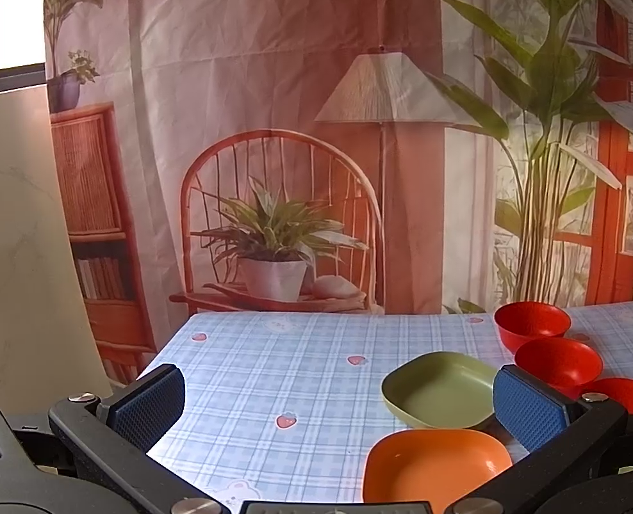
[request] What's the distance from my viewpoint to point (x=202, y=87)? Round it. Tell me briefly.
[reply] Its depth is about 87 centimetres.
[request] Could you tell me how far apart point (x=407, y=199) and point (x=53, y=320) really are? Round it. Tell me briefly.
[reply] It comes to 100 centimetres.
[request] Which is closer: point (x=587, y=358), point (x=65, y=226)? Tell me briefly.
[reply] Point (x=587, y=358), I think.
